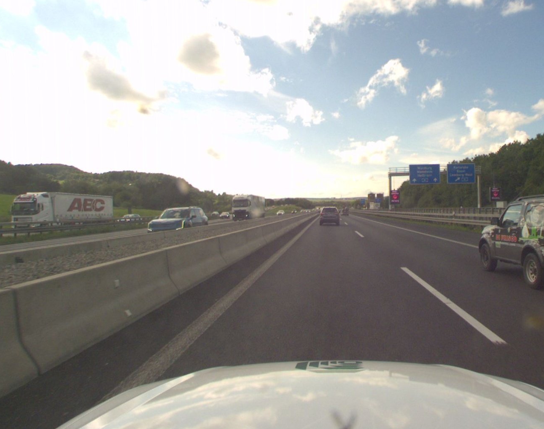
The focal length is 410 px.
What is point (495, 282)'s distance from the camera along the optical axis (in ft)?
25.5

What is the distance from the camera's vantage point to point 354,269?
401 inches

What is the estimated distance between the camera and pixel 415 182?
231ft

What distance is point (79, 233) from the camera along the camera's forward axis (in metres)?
36.6

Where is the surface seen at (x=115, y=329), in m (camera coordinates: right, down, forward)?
(-1.90, 1.41, 5.44)

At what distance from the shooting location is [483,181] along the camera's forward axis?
7449 cm

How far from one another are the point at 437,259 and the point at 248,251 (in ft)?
19.9

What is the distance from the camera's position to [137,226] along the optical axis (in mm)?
48407

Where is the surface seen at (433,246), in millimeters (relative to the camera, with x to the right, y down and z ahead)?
(6312, 1244, 15212)

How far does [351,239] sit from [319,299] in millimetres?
12767

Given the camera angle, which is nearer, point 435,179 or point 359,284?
point 359,284

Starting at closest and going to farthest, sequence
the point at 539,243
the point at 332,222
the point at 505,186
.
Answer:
the point at 539,243 < the point at 332,222 < the point at 505,186

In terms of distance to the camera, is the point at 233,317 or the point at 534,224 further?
the point at 534,224

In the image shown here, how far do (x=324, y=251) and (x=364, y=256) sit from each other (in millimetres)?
1911

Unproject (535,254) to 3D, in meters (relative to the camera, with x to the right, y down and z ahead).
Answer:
(4.86, 0.73, 6.97)

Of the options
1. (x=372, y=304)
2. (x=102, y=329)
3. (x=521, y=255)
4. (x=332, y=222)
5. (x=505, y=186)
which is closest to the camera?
(x=102, y=329)

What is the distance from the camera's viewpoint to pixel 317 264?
35.9ft

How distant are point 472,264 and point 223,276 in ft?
21.0

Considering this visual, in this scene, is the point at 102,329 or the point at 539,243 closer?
the point at 102,329

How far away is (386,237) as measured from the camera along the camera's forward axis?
21148 mm

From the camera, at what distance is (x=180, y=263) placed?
321 inches

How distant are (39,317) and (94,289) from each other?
1139 mm

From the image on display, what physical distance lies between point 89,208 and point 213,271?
158 feet
